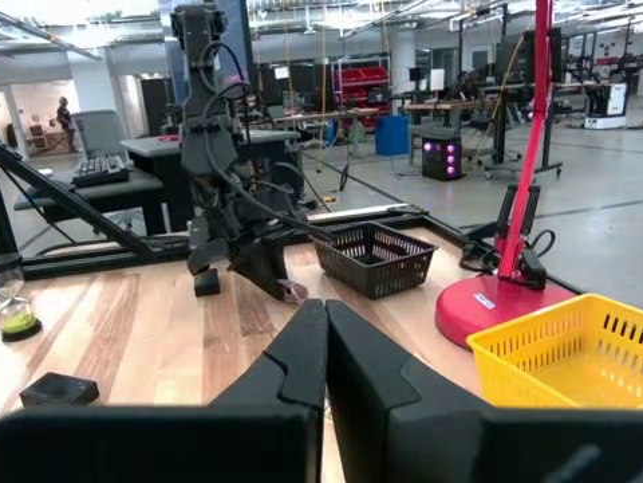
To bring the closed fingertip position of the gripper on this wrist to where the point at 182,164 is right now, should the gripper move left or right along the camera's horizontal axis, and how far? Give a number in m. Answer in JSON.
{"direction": "left", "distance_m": 0.156}

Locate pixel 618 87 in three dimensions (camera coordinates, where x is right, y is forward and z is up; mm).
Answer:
(3262, 5085, 1692)

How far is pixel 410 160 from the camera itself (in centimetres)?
509.6

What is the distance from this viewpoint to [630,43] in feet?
16.583

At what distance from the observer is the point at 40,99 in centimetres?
363.9

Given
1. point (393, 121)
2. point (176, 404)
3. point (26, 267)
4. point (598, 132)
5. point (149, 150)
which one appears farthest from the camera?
point (598, 132)

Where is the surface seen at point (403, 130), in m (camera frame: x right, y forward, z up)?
(0.915, 4.996, 1.238)

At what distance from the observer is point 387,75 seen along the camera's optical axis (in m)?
4.649

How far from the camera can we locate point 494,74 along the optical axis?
4.511 metres

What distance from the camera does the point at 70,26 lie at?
3606mm

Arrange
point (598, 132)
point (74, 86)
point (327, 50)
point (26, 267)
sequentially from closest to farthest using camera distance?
1. point (26, 267)
2. point (74, 86)
3. point (327, 50)
4. point (598, 132)

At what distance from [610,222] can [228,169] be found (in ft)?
12.362

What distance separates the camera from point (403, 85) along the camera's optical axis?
4797mm

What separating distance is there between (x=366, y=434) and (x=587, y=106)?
6331 mm

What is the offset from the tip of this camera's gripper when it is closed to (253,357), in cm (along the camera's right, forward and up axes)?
(-7.1, 33.4, -10.0)

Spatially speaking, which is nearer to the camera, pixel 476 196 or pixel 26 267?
pixel 26 267

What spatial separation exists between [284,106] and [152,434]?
440.3 centimetres

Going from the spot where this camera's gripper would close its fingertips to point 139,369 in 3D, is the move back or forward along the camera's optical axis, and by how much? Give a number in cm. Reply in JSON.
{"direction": "forward", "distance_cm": 32.0}

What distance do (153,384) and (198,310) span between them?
0.150 metres

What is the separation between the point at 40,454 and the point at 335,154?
5007 millimetres

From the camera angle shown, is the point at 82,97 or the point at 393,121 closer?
the point at 82,97

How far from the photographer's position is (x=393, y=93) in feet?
15.662

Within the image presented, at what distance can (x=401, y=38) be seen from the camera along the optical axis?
4.668m

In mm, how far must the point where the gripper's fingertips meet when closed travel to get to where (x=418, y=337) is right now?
381

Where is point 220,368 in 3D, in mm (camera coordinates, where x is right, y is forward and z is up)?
(-101, 428, -127)

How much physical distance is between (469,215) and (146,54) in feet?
10.383

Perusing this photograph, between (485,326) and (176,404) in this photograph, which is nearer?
(176,404)
